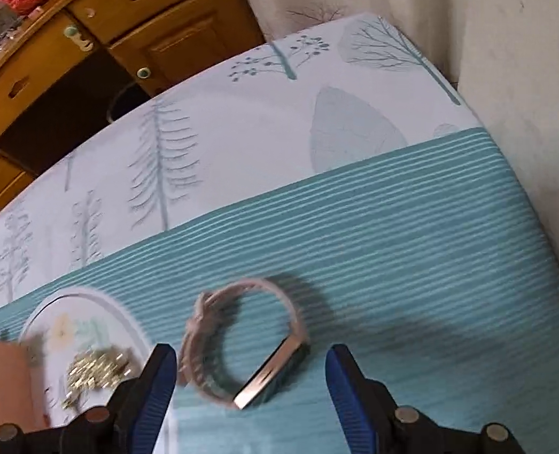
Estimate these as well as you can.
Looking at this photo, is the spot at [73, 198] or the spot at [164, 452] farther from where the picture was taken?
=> I'd go with the spot at [73, 198].
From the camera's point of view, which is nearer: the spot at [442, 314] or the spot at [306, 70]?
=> That would be the spot at [442, 314].
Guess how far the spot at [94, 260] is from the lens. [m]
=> Roughly 0.218 metres.
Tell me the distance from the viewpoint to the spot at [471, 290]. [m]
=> The depth is 0.141 metres.
